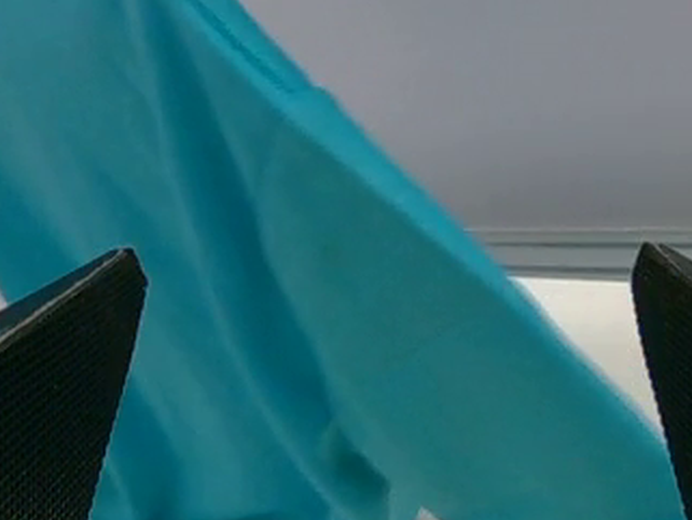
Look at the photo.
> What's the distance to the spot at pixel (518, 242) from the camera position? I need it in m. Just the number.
0.749
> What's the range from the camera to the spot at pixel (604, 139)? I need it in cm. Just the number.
67.2
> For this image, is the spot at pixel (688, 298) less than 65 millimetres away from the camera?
No
